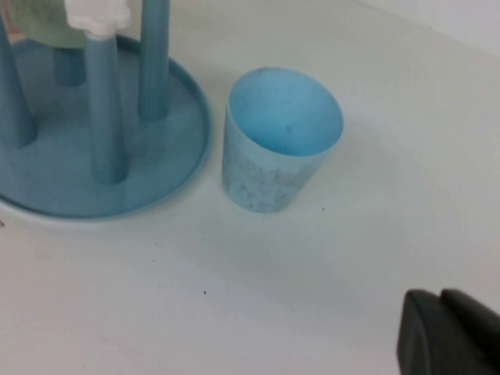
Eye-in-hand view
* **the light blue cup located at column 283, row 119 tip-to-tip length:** 100 millimeters.
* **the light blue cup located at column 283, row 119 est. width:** 70 millimeters.
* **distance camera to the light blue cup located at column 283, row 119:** 348 millimeters.
